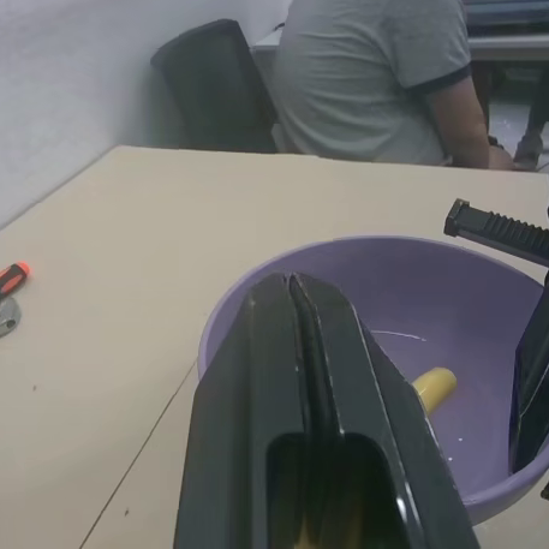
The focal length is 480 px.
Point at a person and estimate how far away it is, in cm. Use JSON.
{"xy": [376, 61], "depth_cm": 83.1}
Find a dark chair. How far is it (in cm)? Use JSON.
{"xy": [214, 85], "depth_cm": 92.1}
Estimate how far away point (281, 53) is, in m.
0.922
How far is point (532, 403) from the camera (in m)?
0.131
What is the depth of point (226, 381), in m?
0.068
